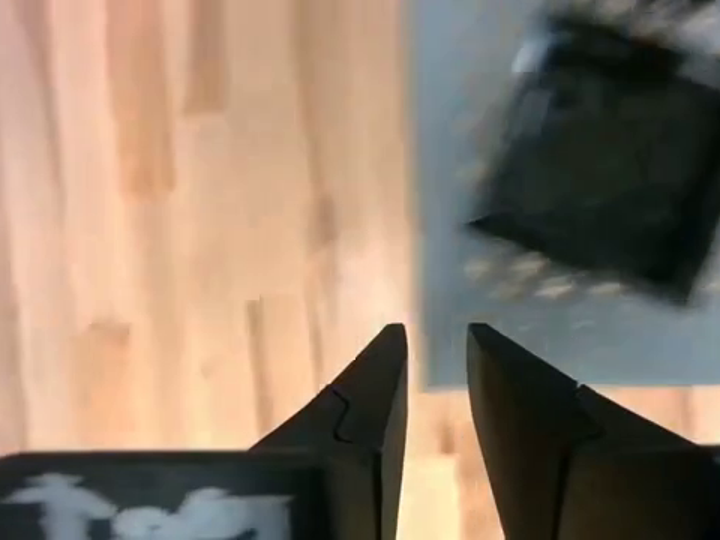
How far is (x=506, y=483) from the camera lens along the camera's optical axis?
7.9 cm

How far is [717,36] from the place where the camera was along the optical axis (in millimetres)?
277

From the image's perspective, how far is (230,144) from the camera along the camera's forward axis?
1.118 feet

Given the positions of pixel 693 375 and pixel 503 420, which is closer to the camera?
pixel 503 420

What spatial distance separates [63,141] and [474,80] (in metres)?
0.294

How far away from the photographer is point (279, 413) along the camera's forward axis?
0.339m

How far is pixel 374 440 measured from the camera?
0.060 metres

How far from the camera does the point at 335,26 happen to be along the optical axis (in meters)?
0.325

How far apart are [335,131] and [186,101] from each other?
108 mm

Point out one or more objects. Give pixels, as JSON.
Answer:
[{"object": "square plate", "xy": [617, 152]}]

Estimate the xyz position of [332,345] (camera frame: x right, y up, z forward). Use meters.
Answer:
(-0.018, -0.052, 0.337)

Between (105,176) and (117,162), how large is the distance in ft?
0.044

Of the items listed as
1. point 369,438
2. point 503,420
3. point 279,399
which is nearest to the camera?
point 369,438

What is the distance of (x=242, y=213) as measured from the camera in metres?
0.340

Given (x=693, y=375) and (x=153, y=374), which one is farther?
(x=153, y=374)

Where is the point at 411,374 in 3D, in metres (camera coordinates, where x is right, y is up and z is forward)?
(0.035, -0.070, 0.325)

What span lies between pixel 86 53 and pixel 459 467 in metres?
0.391

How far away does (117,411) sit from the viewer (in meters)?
0.363
